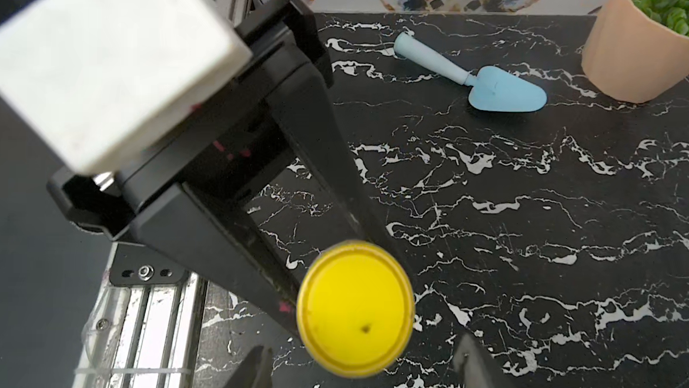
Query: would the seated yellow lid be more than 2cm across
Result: Yes
